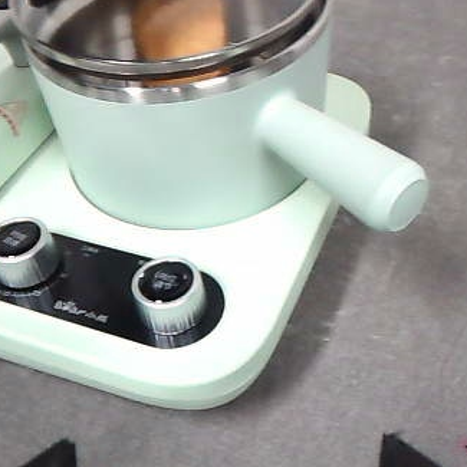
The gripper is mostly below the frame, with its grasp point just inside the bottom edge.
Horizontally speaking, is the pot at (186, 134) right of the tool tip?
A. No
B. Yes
A. No
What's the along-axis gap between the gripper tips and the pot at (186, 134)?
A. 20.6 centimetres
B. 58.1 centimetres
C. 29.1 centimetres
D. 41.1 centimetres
A. 20.6 centimetres
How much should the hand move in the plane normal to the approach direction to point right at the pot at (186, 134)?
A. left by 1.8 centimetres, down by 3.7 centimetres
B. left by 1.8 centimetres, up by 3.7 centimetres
B. left by 1.8 centimetres, up by 3.7 centimetres
